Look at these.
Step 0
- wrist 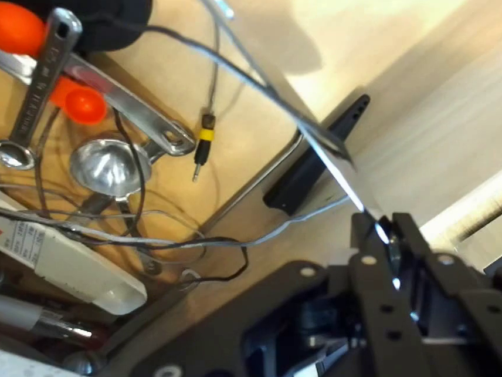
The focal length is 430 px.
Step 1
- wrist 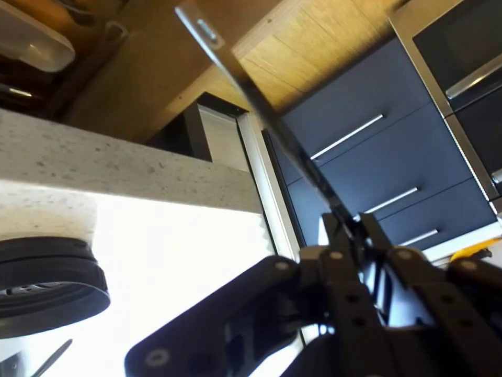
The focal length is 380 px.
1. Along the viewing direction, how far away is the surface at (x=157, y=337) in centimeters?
8.9cm.
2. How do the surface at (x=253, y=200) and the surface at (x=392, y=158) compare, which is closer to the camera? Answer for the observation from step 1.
The surface at (x=253, y=200).
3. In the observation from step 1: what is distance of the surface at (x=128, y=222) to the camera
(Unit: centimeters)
22.7cm.
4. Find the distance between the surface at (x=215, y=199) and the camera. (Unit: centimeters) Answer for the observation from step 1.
23.9cm.
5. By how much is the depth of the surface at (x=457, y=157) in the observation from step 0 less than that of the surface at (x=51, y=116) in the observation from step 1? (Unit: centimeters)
15.1cm.
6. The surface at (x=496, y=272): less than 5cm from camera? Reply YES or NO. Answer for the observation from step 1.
NO.
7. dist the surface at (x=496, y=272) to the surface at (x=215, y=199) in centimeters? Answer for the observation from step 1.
16.1cm.
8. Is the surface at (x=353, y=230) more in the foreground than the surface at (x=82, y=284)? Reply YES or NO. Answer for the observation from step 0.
YES.
